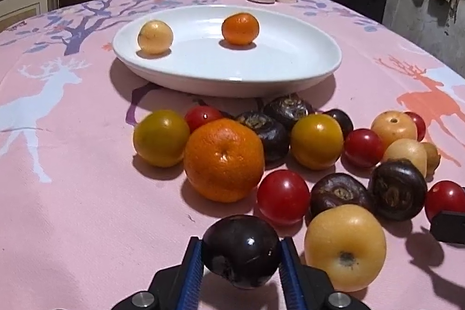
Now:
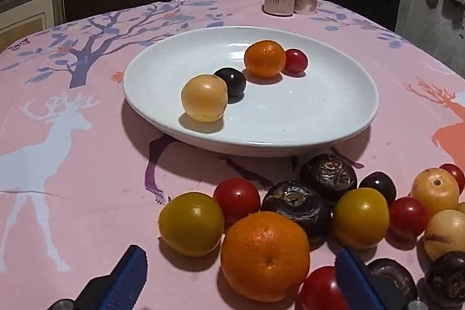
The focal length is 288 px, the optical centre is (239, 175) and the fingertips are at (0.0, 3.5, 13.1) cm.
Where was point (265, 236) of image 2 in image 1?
[221, 131]
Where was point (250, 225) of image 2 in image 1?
[209, 125]
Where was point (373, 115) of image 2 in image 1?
[335, 66]
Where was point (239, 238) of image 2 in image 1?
[199, 134]
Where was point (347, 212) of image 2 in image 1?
[300, 129]
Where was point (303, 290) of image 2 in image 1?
[259, 192]
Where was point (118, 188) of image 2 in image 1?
[101, 123]
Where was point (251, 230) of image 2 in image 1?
[209, 128]
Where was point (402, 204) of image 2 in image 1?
[358, 133]
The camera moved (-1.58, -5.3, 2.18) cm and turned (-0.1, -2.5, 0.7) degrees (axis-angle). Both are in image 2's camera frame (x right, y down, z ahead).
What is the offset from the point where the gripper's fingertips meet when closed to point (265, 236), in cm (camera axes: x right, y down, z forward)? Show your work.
In image 1: (221, 131)
Lens distortion: small
Without the rotation = (221, 131) rotated by (0.1, 2.5, -0.7) degrees = (233, 131)
Shift in y = 131 - 236 = -105 px
Pixels from centre = 131 - 175 = -44 px
Depth = (focal length * move down - pixels from centre * move ahead) / shift = (288 * (-5.3) - (-44) * 2.18) / (-105) = (-1526.4 - (-95.92)) / (-105) = -1430.48 / (-105) = 13.6 cm
Right of the camera = (x - centre x) * depth / focal length = (265 - 239) * 13.6 / 288 = 1.2 cm
Down from the camera = (y - centre y) * depth / focal length = (236 - 175) * 13.6 / 288 = 2.9 cm
From the fingertips = (right, down, depth) - fingertips = (1.2, 2.9, 13.6) - (0.0, 3.5, 13.1) = (1.2, -0.6, 0.5) cm
Is that point where the fingertips would close? maybe
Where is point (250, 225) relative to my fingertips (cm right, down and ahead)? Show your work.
In image 1: (209, 125)
Lens distortion: small
Without the rotation = (209, 125) rotated by (0.1, 2.5, -0.7) degrees = (221, 125)
Shift in y = 125 - 225 = -100 px
Pixels from centre = 125 - 175 = -50 px
Depth = (focal length * move down - pixels from centre * move ahead) / shift = (288 * (-5.3) - (-50) * 2.18) / (-100) = (-1526.4 - (-109)) / (-100) = -1417.4 / (-100) = 14.2 cm
Right of the camera = (x - centre x) * depth / focal length = (250 - 239) * 14.2 / 288 = 0.5 cm
Down from the camera = (y - centre y) * depth / focal length = (225 - 175) * 14.2 / 288 = 2.5 cm
From the fingertips = (right, down, depth) - fingertips = (0.5, 2.5, 14.2) - (0.0, 3.5, 13.1) = (0.5, -1.0, 1.1) cm
Is that point where the fingertips would close? maybe
